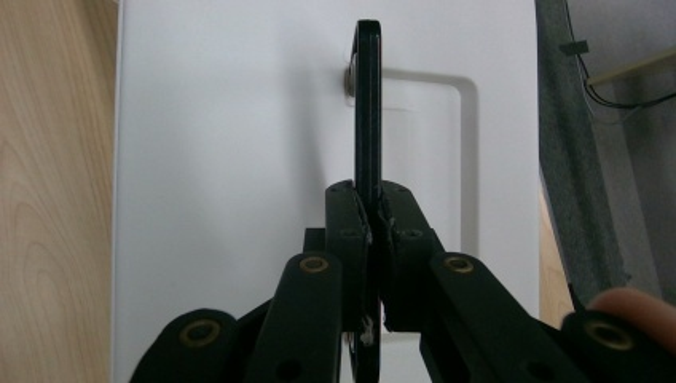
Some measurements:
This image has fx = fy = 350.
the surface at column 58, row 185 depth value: 0.257m
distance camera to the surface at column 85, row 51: 0.268m
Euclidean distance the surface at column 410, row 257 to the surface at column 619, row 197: 1.620m
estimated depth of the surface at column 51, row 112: 0.259m
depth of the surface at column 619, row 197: 1.304m
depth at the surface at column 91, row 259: 0.260m
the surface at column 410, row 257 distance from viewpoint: 0.079m
